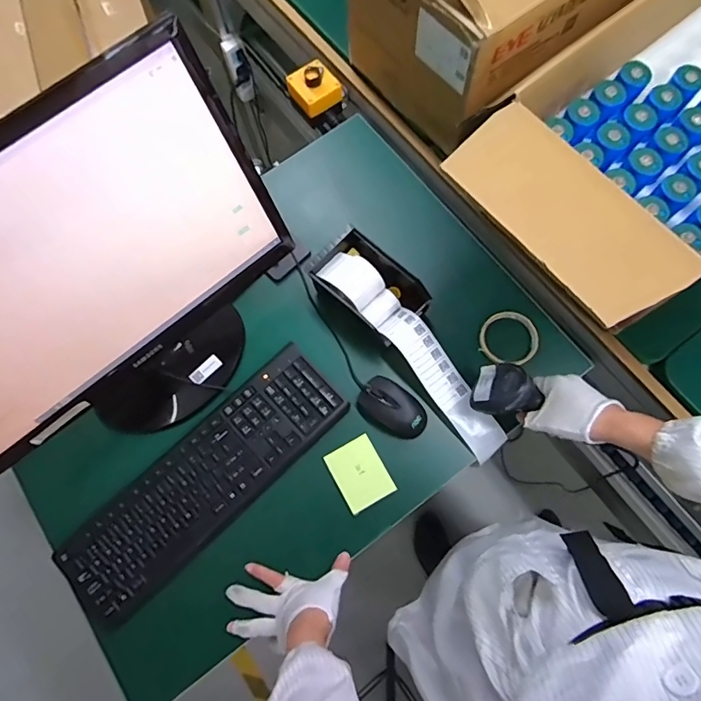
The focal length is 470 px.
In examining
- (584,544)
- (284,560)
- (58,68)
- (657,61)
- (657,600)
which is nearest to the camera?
(657,600)

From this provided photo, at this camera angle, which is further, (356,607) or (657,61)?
(356,607)

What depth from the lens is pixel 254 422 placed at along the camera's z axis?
27.72 inches

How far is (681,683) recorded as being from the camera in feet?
1.036

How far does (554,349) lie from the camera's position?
746 millimetres

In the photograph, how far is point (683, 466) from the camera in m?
0.479

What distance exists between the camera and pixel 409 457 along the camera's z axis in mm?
701

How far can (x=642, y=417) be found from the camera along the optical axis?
535 mm

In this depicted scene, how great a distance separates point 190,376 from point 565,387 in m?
0.536

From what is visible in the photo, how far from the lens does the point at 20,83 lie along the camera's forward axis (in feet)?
3.759

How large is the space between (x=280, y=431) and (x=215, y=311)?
0.749ft

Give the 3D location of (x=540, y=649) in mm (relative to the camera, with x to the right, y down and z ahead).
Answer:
(173, 272, 431)

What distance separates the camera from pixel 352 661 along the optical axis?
1.206 meters

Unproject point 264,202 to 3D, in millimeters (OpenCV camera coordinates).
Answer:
(-112, -193, 618)

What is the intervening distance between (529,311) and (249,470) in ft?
1.636

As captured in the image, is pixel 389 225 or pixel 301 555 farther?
pixel 389 225

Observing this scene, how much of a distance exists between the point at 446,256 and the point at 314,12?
651mm

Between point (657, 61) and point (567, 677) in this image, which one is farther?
point (657, 61)

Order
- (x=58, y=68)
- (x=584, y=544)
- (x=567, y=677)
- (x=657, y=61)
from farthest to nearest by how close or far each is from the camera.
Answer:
1. (x=58, y=68)
2. (x=657, y=61)
3. (x=584, y=544)
4. (x=567, y=677)

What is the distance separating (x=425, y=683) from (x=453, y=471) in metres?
0.261

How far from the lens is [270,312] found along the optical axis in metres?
0.779

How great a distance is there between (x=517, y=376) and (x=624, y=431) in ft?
0.445

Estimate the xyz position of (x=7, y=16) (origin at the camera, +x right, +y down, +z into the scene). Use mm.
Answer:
(-875, -854, 1212)
